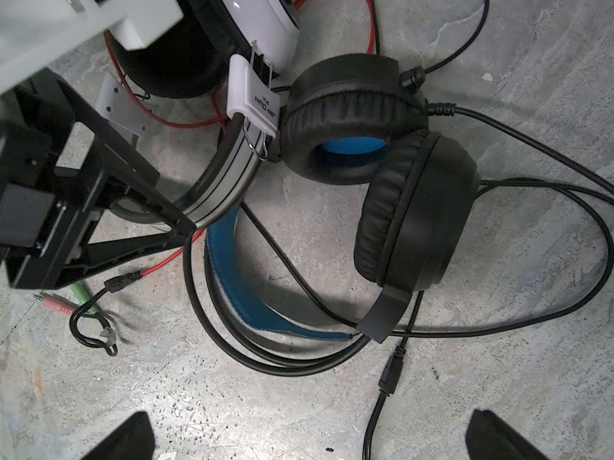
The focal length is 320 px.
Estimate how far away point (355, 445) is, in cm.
24.8
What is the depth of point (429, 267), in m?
0.18
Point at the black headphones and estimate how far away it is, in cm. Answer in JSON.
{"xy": [356, 104], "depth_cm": 18.8}
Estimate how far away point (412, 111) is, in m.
0.19
